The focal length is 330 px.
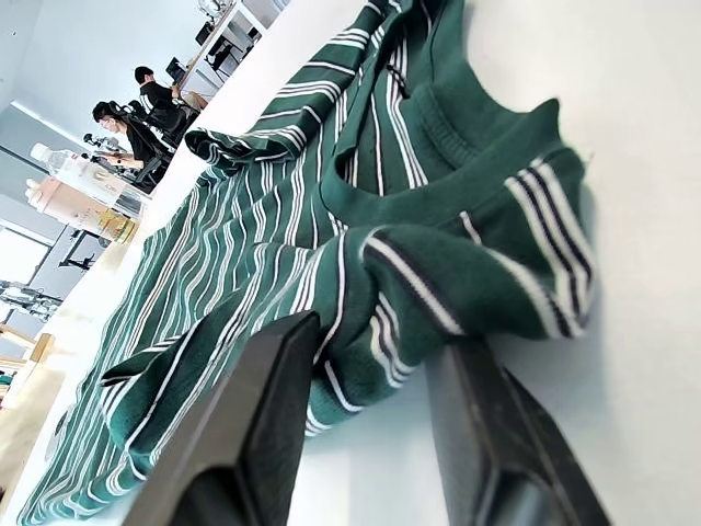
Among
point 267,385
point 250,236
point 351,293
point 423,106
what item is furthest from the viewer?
point 250,236

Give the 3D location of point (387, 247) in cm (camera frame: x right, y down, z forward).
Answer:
(0.7, -1.0, 8.0)

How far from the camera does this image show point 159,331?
0.253 metres

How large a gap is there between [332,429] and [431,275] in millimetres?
64

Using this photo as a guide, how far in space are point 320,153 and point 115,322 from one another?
0.315 metres

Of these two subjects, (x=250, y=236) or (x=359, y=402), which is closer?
(x=359, y=402)

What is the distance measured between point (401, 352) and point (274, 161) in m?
0.223

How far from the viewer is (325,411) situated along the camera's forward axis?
94 mm

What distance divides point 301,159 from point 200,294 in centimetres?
11.2

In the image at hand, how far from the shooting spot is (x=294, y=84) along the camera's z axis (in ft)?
0.828

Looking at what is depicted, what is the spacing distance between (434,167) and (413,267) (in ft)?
0.200

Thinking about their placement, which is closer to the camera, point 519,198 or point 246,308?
point 519,198

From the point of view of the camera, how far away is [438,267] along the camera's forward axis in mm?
73

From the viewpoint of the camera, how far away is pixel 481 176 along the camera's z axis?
96 millimetres

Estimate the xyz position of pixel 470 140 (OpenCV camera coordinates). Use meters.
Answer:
(0.038, -0.050, 0.113)

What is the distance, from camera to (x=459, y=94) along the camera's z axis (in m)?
0.124

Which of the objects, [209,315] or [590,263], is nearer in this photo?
[590,263]

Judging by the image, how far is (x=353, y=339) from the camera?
0.281 ft

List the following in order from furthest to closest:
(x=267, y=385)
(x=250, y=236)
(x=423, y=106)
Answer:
(x=250, y=236), (x=423, y=106), (x=267, y=385)

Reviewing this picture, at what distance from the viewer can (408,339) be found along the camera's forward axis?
0.248 feet

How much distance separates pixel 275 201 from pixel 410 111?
4.09 inches

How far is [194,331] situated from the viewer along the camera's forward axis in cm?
16.0

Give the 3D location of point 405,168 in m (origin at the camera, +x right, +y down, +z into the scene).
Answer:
(0.018, -0.046, 0.130)
